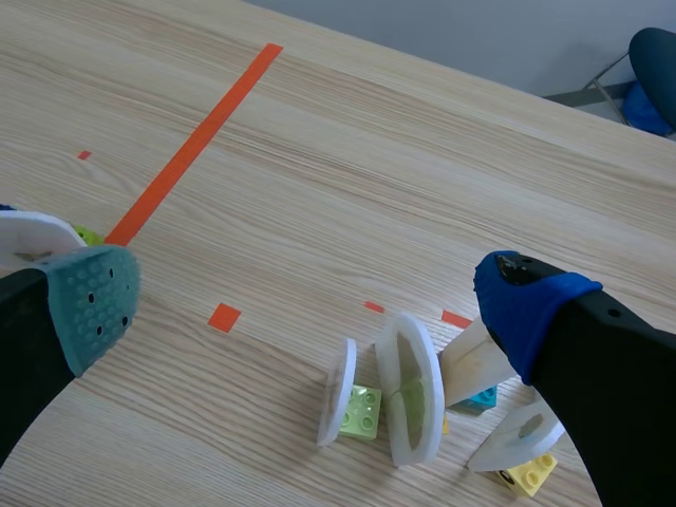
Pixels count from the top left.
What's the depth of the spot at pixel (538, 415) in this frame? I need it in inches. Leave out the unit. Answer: 10.0
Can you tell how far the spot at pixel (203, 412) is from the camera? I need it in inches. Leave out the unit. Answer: 11.4
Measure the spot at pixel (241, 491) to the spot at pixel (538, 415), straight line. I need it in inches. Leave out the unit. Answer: 7.7
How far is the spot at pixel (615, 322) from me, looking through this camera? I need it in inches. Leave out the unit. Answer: 2.9
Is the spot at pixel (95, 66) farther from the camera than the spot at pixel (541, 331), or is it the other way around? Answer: spot at pixel (95, 66)
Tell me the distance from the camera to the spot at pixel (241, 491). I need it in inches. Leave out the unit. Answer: 10.5
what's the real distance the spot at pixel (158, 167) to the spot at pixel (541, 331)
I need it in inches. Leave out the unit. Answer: 15.0
